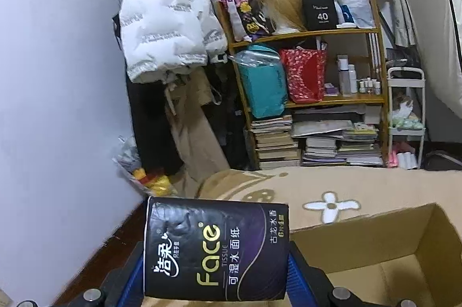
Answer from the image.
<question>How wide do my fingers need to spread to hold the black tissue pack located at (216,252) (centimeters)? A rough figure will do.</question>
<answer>4 centimeters.</answer>
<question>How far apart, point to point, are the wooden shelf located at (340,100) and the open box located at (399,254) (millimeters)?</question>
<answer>882 millimeters.</answer>
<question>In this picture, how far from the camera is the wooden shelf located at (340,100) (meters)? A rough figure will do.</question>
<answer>0.96 meters.</answer>
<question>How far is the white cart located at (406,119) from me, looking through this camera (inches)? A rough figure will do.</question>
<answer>33 inches.</answer>
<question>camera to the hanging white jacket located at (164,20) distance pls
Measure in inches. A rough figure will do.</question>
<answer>27 inches.</answer>
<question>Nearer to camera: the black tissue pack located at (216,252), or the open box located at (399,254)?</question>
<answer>The black tissue pack.</answer>
